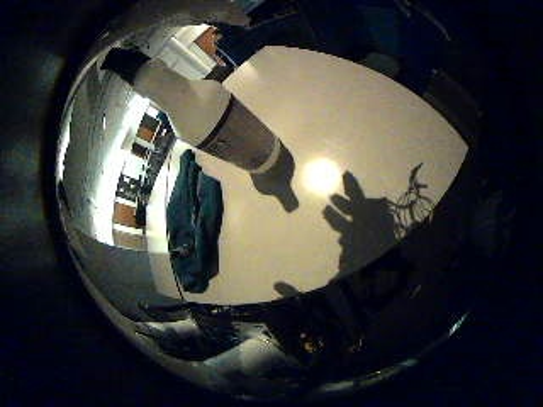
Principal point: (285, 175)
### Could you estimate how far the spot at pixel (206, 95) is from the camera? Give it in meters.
Somewhere near 0.095m.

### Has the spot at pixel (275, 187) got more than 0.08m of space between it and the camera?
yes

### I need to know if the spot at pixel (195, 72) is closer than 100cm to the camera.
no

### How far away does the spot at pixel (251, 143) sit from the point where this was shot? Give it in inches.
6.1in, roughly.

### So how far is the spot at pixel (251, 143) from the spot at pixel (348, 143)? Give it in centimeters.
About 13.2cm apart.

